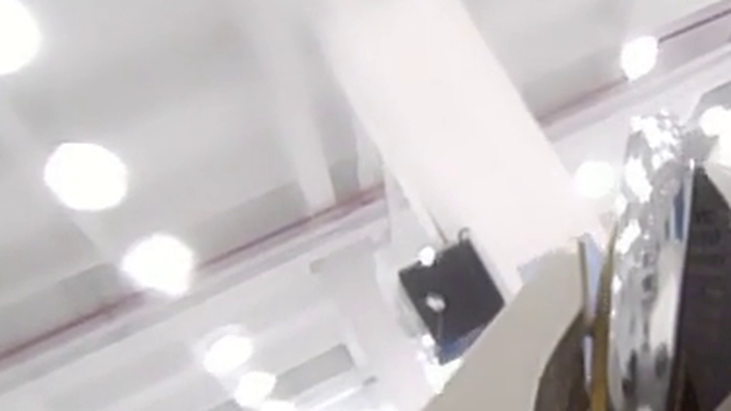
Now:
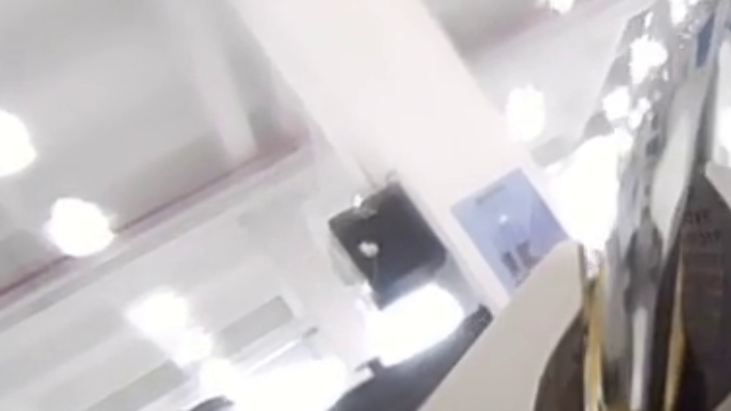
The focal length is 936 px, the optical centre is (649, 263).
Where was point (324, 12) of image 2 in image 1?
[411, 72]
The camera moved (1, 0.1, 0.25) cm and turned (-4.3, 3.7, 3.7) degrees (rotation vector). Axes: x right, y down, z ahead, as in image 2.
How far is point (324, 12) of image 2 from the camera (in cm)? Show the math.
In image 1: (411, 72)
Lens distortion: small
Corrected for the turn = (411, 72) rotated by (4.3, -3.7, -3.7) degrees = (326, 12)
Disparity in x = 326 - 324 = 2 px, too small to triangulate
Estimated depth ≈ 310.5 cm
